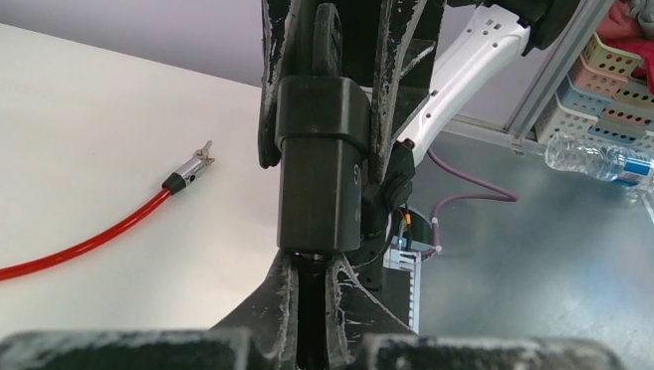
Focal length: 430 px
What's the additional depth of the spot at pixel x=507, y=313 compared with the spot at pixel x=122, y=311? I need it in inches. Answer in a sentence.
My estimate is 3.0 in.

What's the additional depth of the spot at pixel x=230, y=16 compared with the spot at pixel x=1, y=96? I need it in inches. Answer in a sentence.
My estimate is 4.3 in.

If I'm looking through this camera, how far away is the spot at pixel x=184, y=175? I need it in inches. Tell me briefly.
21.4 in, roughly.

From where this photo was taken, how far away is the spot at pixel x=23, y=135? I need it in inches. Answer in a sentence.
That's 22.6 in.

